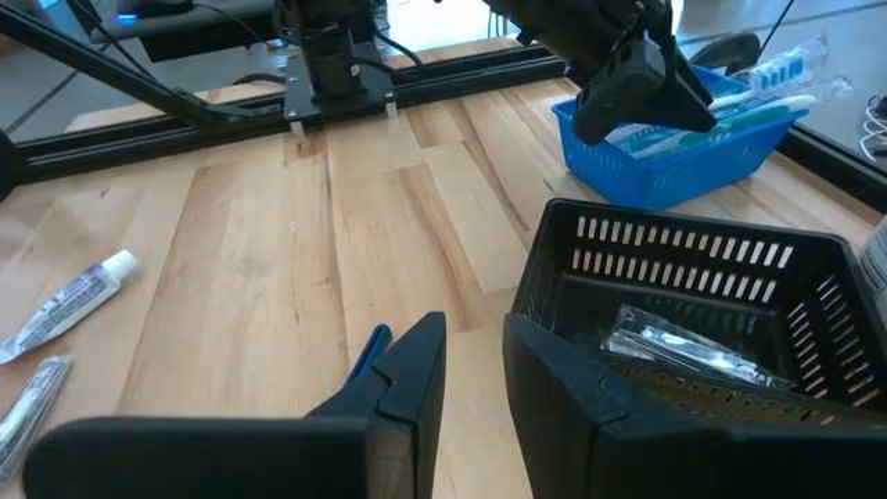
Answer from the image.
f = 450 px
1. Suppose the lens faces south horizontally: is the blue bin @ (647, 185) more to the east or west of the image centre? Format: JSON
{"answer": "west"}
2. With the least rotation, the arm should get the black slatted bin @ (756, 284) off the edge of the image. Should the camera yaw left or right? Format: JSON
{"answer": "left"}
